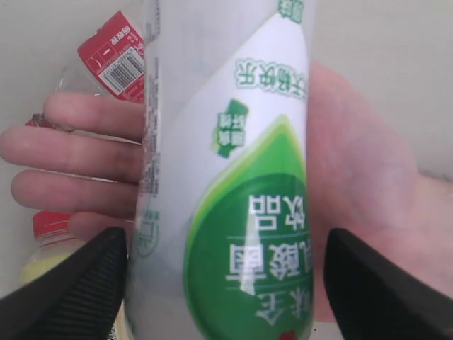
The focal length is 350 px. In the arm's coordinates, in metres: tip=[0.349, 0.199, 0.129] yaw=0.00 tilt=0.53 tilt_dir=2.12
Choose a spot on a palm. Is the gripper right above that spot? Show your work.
Palm: at (361, 163)
Where the gripper would land: (229, 254)
Gap right in the picture ≈ 0.045 m
Gap up in the picture ≈ 0.033 m
Picture right, in the arm's axes = (cos(yaw), sin(yaw)) = (cos(0.00), sin(0.00)) = (1.000, 0.000)
Picture up, in the arm's axes = (-sin(yaw), cos(yaw)) = (0.000, 1.000)
Move = gap right * picture right + gap up * picture up = 0.045 * (1.000, 0.000) + 0.033 * (0.000, 1.000) = (0.045, 0.033) m
Goal = tip + move = (0.349, 0.199) + (0.045, 0.033) = (0.394, 0.232) m
Distance to move = sqrt(0.045^2 + 0.033^2) = 0.056 m
Lined up (within 0.02 m)? 0.056 >= 0.02, so no
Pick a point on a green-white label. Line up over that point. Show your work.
Green-white label: at (233, 178)
Where the gripper would land: (229, 254)
Gap right in the picture ≈ 0.008 m
Gap up in the picture ≈ 0.025 m
Picture right, in the arm's axes = (cos(yaw), sin(yaw)) = (cos(0.00), sin(0.00)) = (1.000, 0.000)
Picture up, in the arm's axes = (-sin(yaw), cos(yaw)) = (0.000, 1.000)
Move = gap right * picture right + gap up * picture up = 0.008 * (1.000, 0.000) + 0.025 * (0.000, 1.000) = (0.008, 0.025) m
Goal = tip + move = (0.349, 0.199) + (0.008, 0.025) = (0.357, 0.224) m
Distance to move = sqrt(0.008^2 + 0.025^2) = 0.026 m
Lined up to begin with (within 0.02 m)? 0.026 >= 0.02, so no
